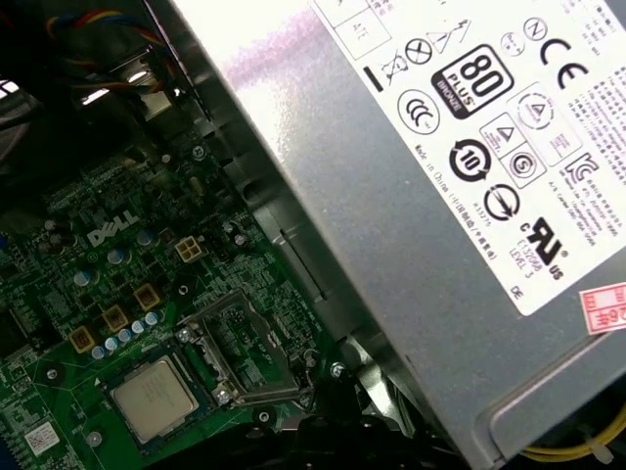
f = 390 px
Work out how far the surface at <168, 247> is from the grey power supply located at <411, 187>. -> 163 millimetres
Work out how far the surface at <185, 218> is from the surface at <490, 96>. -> 166 millimetres
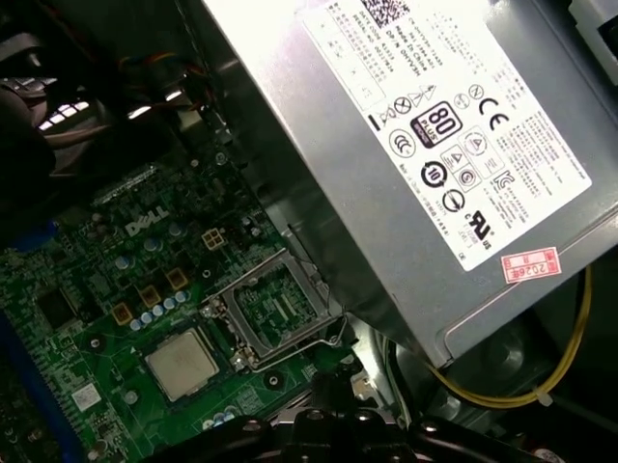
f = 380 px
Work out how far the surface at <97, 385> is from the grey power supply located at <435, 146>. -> 225 millimetres
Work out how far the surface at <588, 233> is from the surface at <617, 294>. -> 151 millimetres
